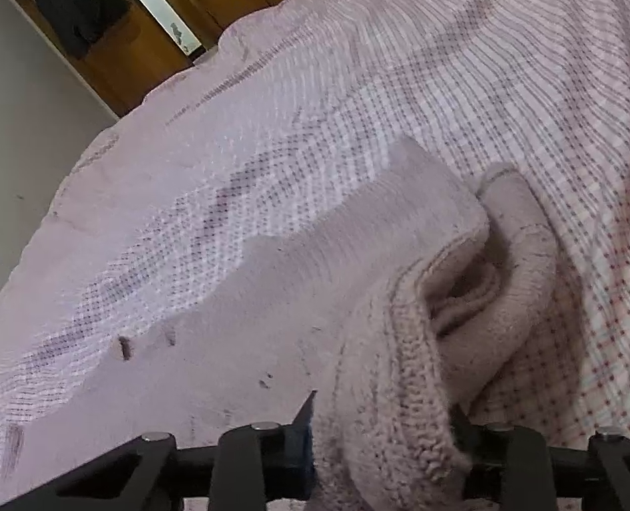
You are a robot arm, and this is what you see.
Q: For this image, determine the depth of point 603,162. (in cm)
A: 21.7 cm
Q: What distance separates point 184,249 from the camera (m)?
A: 0.447 m
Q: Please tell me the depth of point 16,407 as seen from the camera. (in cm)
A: 48.7 cm
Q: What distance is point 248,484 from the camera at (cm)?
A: 7.5 cm
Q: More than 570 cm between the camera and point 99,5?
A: no
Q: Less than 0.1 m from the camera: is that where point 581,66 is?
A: no
